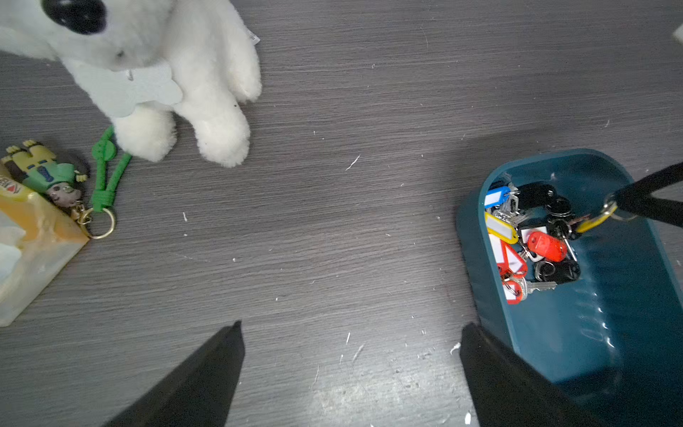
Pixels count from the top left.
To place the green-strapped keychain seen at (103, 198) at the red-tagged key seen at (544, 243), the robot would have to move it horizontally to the right in the image.
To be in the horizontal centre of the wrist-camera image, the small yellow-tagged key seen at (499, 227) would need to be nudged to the left.
